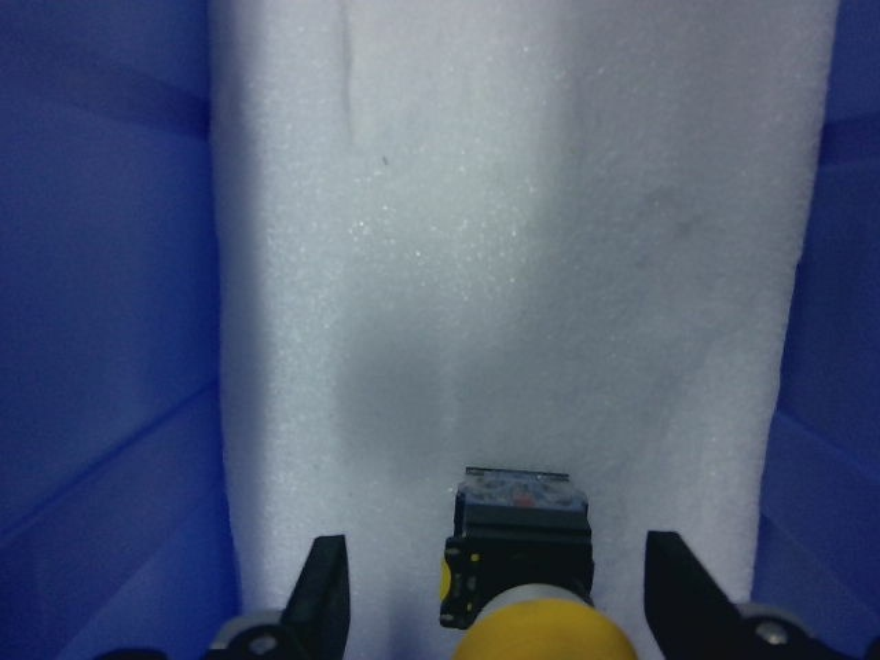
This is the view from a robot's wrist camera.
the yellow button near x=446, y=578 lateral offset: left: 1.2 centimetres
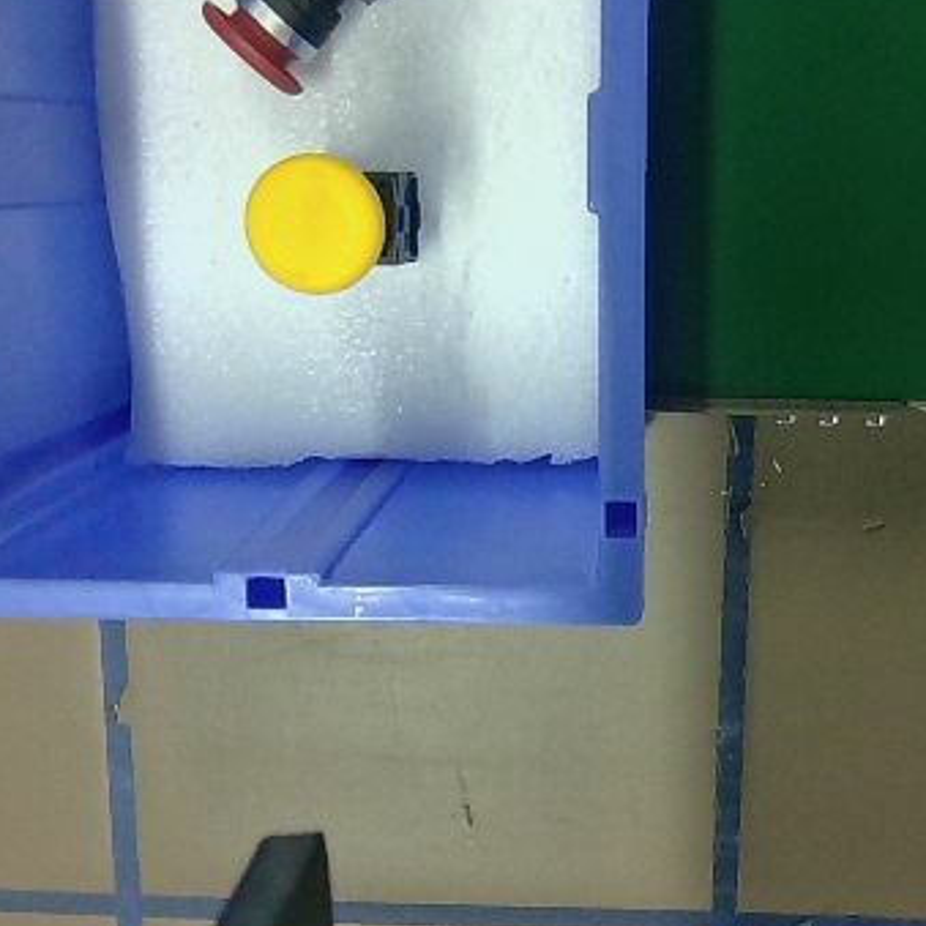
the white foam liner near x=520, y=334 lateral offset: left: 4.4 centimetres
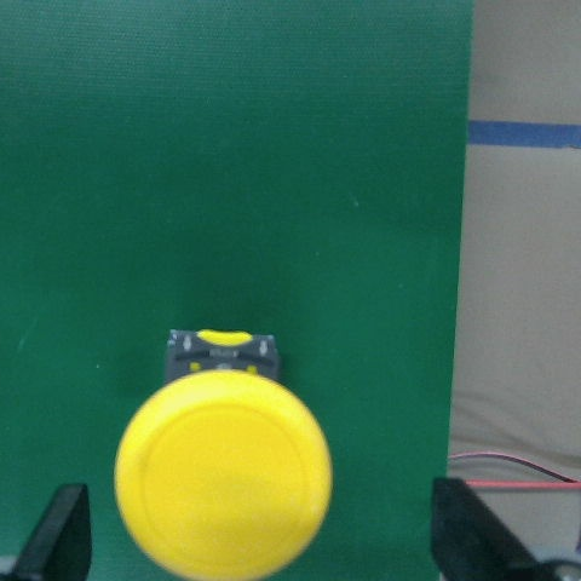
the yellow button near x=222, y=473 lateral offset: left: 1.0 centimetres
